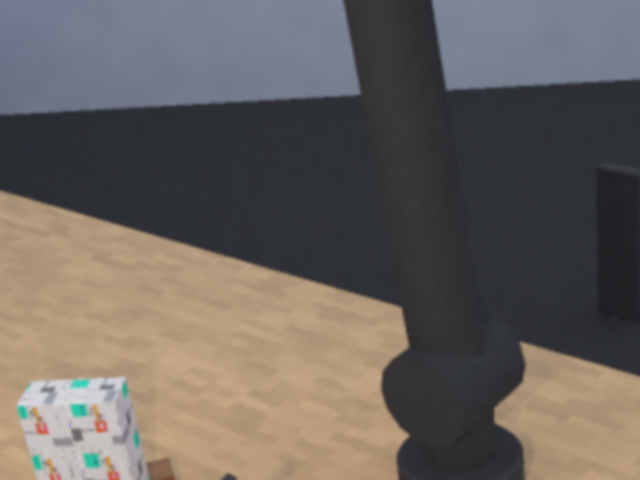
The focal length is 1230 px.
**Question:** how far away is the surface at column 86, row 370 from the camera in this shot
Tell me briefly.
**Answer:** Close to 144.2 cm.

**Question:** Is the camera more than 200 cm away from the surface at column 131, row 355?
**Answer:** no

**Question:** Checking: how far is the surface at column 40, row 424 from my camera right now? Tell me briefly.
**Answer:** The camera is 106.8 cm from the surface at column 40, row 424.

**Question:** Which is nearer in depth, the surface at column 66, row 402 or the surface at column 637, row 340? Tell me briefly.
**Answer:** Should be the surface at column 66, row 402.

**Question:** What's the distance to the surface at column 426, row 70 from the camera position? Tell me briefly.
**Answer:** Depth: 98.3 cm.

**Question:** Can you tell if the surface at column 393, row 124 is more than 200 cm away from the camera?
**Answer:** no

